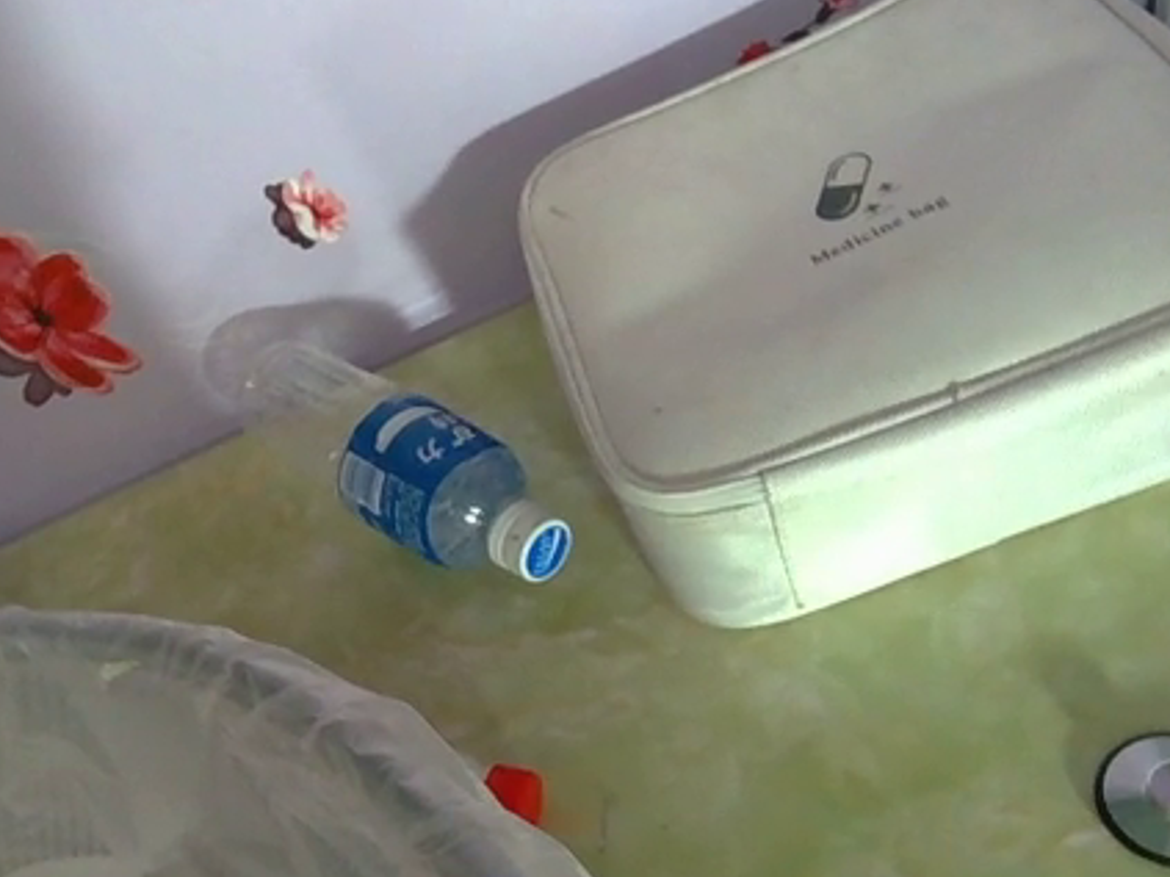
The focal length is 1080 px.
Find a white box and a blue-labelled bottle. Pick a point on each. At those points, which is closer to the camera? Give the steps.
White box: pixel (961, 272), depth: about 37.8 cm
Blue-labelled bottle: pixel (421, 471), depth: about 47.4 cm
Compare the depths: 37.8 < 47.4
Answer: white box
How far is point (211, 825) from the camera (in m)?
0.21
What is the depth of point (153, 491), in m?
0.64
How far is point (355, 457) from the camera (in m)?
0.50
